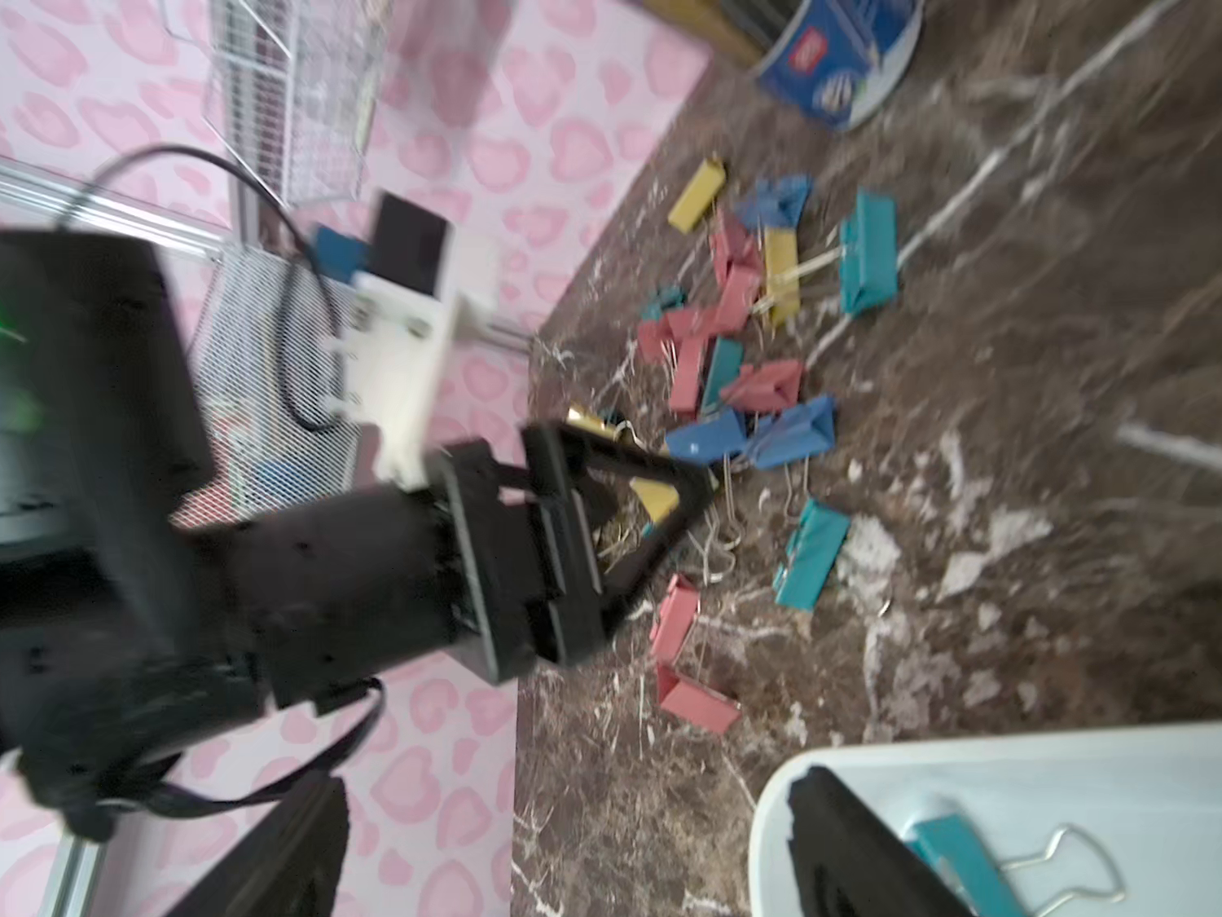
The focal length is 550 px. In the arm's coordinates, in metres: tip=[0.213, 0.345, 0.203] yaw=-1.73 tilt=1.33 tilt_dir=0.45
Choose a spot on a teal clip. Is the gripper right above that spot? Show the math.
Teal clip: pixel (965, 866)
Where the gripper would land: (1155, 798)
Error right in the image ≈ -0.054 m
Error up in the image ≈ -0.021 m
Image right, in the arm's axes = (cos(yaw), sin(yaw)) = (cos(-1.73), sin(-1.73)) = (-0.159, -0.987)
Image up, in the arm's axes = (-sin(yaw), cos(yaw)) = (0.987, -0.159)
Move = error right * image right + error up * image up = -0.054 * (-0.159, -0.987) + (-0.021) * (0.987, -0.159) = (-0.012, 0.057) m
New position = tip + move = (0.213, 0.345) + (-0.012, 0.057) = (0.201, 0.402) m
Distance to move = sqrt((-0.012)^2 + 0.057^2) = 0.058 m
Lined up (within 0.02 m)? 0.058 >= 0.02, so no
